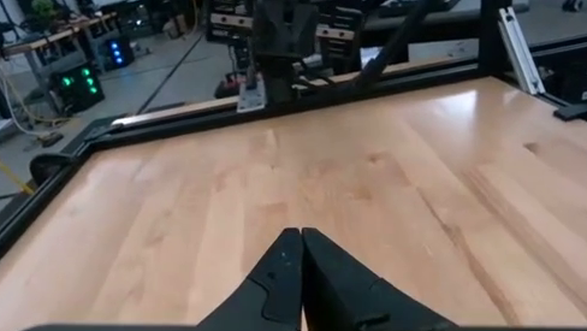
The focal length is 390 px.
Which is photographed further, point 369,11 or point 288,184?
point 369,11

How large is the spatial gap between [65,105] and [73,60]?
1.922ft

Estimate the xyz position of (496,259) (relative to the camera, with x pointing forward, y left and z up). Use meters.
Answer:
(0.321, -0.161, -0.075)

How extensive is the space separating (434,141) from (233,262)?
1.006ft

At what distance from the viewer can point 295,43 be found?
430 millimetres

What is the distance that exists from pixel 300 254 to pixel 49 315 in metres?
0.356

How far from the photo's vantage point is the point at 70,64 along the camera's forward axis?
14.607 feet

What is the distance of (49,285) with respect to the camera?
1.228ft

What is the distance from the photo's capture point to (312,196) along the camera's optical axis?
1.469 feet

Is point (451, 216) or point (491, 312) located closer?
point (491, 312)

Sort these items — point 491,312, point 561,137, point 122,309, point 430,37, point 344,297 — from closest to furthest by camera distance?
point 344,297 → point 491,312 → point 122,309 → point 561,137 → point 430,37

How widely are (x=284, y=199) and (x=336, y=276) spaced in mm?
377

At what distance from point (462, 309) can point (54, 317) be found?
1.128 feet

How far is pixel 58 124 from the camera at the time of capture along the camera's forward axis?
4039 millimetres

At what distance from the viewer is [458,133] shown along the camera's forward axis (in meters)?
0.530

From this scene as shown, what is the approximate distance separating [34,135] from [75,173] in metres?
3.953

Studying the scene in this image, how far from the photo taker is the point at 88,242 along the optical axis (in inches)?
17.13

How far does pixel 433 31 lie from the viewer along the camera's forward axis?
2.939 ft

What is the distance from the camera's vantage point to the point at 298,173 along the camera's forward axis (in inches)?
19.70

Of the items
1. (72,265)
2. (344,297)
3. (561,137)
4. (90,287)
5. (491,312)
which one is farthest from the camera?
(561,137)

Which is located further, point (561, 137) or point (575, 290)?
point (561, 137)

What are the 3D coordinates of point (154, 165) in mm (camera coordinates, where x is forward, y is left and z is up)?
(600, 220, 0)

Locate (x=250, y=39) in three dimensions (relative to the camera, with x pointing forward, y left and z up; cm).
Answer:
(47.0, 5.2, 15.0)
